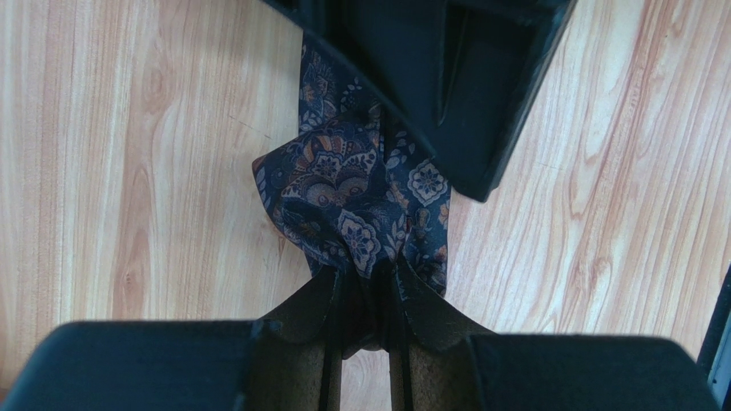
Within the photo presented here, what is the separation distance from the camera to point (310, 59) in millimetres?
150

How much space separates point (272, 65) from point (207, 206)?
0.067 metres

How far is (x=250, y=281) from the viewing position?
0.168 metres

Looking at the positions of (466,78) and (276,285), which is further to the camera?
(276,285)

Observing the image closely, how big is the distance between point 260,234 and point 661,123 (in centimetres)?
18.0

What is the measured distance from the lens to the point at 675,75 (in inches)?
6.06

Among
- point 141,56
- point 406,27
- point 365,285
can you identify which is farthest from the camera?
point 141,56

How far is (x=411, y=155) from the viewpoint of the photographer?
0.146 meters

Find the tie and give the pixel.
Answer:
[343,197]

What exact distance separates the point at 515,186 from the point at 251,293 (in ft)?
0.417

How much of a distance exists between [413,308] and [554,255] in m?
0.108

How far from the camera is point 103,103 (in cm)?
15.6

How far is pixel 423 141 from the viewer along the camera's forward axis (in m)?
0.125

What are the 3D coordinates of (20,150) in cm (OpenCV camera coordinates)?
(-15.2, -2.5, 15.9)

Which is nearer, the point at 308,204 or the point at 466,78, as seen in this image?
the point at 466,78

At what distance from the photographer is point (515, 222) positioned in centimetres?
16.4

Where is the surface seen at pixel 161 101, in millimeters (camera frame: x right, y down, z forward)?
(-89, -46, 156)

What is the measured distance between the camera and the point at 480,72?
9.2 centimetres
